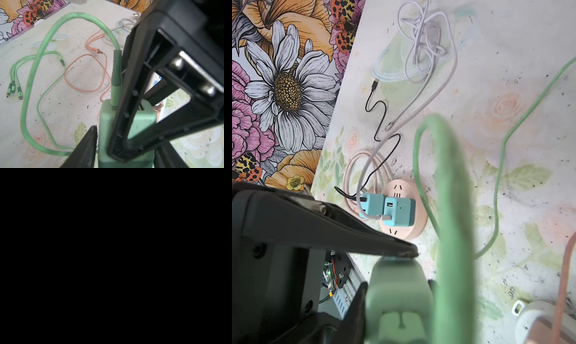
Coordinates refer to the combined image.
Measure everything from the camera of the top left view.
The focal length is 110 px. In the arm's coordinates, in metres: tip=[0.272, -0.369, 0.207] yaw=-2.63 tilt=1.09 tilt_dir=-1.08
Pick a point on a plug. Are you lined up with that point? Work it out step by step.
Plug: pixel (105, 124)
Where the gripper would land if lowered vertically: (123, 132)
Gap right in the image ≈ -0.013 m
Gap up in the image ≈ 0.001 m
Image right, in the arm's axes = (cos(yaw), sin(yaw)) = (cos(-2.63), sin(-2.63)) = (-0.872, -0.490)
Image up, in the arm's axes = (-sin(yaw), cos(yaw)) = (0.490, -0.872)
Move = gap right × image right + gap up × image up = -0.013 × (-0.872, -0.490) + 0.001 × (0.490, -0.872) = (0.012, 0.005) m
Goal = tip + move = (0.272, -0.369) + (0.012, 0.005) = (0.284, -0.364) m
Length of the move = √(0.012² + 0.005²) = 0.013 m
Lined up (within 0.02 m)? 0.013 < 0.02, so yes
